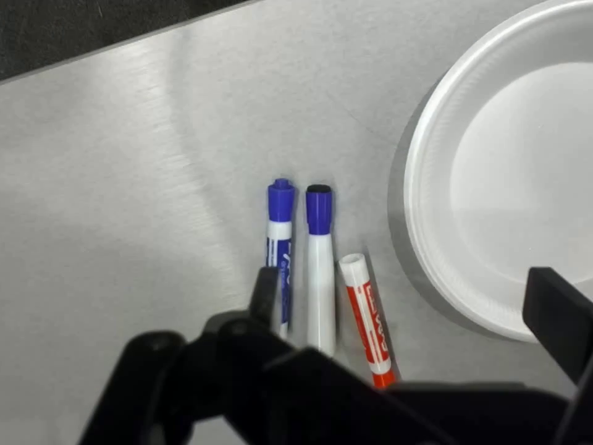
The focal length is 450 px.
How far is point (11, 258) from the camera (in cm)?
33.1
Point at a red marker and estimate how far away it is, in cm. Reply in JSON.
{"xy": [353, 267], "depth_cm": 31.7}
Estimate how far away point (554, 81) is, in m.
0.290
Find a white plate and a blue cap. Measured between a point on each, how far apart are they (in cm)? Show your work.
White plate: pixel (556, 165), depth ≈ 30.9 cm
Blue cap: pixel (318, 192), depth ≈ 30.1 cm
Difference across the image ≈ 16.4 cm
Depth difference = 30.9 − 30.1 = 0.8 cm
Straight-line distance = √(difference across the image² + depth difference²) = √(16.4² + 0.8²) = 16.4 cm
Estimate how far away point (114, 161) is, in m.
0.312
